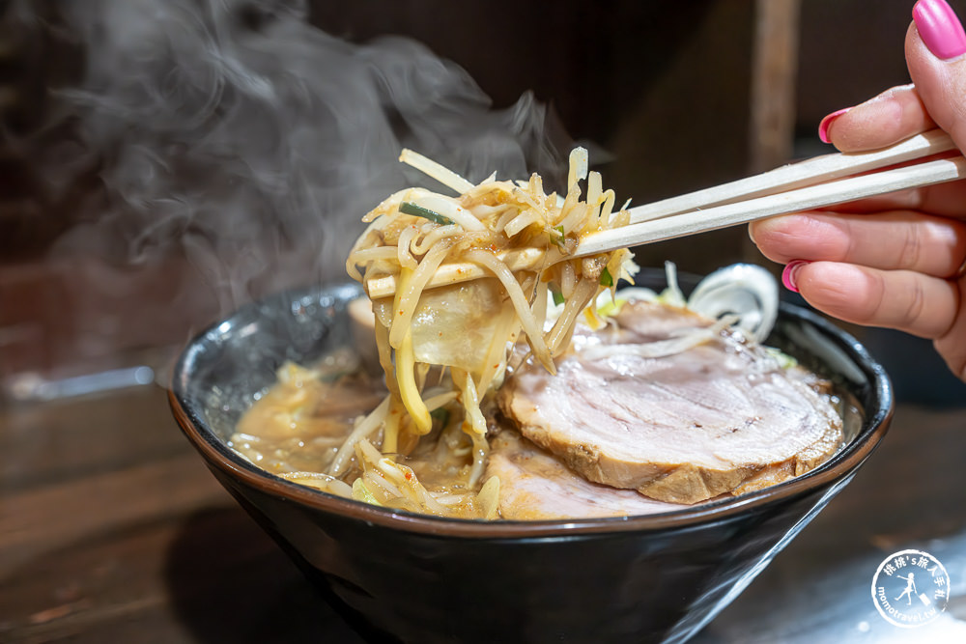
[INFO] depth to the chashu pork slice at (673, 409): 27.0 cm
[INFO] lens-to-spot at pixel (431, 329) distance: 26.1 cm
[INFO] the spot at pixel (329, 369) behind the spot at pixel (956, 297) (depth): 5.8 cm
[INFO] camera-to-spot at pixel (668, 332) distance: 30.9 cm
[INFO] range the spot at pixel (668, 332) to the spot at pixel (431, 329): 8.8 cm
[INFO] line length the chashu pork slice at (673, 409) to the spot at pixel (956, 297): 10.6 cm
